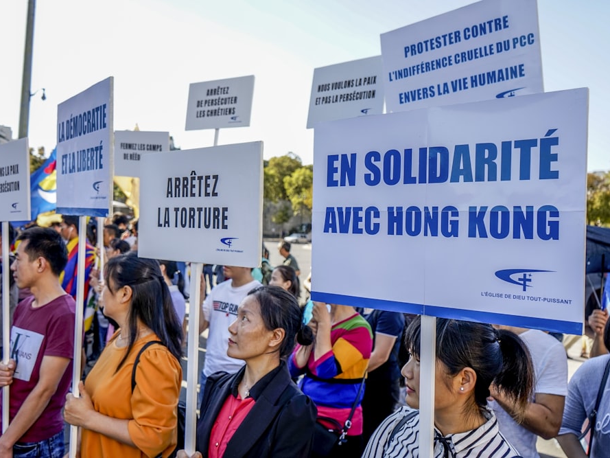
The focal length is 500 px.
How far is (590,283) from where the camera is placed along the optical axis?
4410 mm

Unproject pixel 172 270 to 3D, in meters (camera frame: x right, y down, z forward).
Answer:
(-1.26, 0.39, 4.83)

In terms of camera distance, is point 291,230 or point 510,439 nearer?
point 510,439

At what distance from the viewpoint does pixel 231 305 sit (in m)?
4.05

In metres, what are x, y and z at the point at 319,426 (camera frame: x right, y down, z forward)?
(0.09, 1.18, 3.00)

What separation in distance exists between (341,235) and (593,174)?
50457 millimetres

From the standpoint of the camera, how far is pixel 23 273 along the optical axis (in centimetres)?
304

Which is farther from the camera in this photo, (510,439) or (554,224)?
(510,439)

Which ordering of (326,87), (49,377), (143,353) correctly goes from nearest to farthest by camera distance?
(143,353) < (49,377) < (326,87)

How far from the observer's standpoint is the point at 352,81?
524 centimetres

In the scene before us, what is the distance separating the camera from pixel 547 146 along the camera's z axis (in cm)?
141

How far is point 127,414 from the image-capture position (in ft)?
7.56

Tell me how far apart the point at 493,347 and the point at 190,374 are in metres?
1.27

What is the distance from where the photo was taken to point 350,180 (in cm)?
185

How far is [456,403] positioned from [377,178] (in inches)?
33.5

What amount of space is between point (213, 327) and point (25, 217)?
1.62 meters

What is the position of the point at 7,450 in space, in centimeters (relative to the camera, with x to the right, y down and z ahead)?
(-157, 117, 270)

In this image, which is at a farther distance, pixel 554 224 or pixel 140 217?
pixel 140 217

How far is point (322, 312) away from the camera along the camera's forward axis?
321 cm

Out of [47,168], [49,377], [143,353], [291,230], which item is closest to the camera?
[143,353]

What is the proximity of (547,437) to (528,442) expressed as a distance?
10cm

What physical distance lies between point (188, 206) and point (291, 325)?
77 centimetres

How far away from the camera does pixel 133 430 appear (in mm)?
2214
